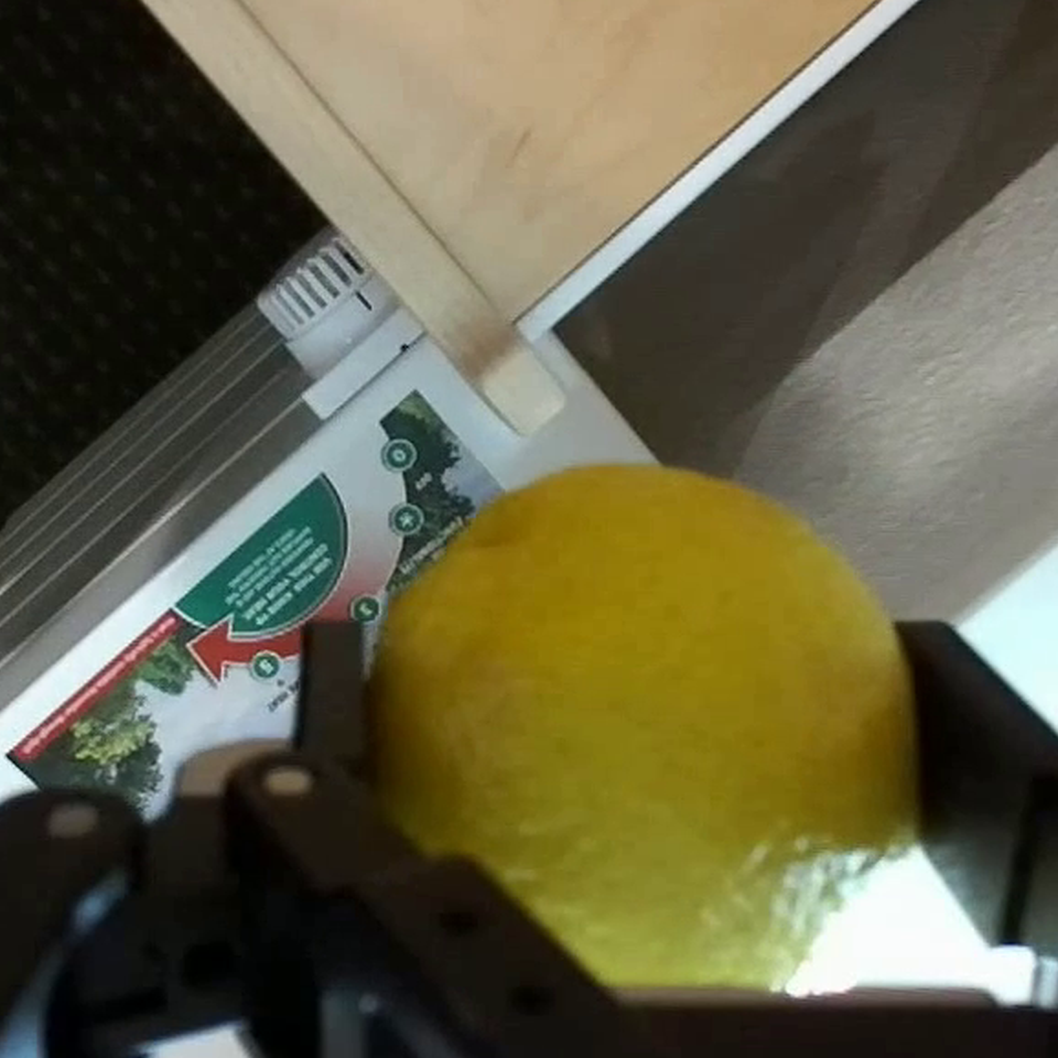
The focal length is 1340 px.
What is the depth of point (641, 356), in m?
0.561
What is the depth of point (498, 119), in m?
0.360
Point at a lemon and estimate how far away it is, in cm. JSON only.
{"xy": [643, 700], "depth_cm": 14.0}
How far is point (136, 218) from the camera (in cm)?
100.0
